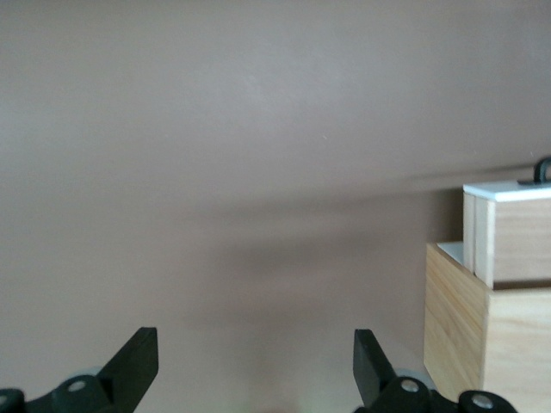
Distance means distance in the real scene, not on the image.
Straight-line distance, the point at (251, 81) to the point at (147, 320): 49.0 cm.
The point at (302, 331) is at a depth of 64.4 cm.
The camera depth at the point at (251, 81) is 54.3 cm.
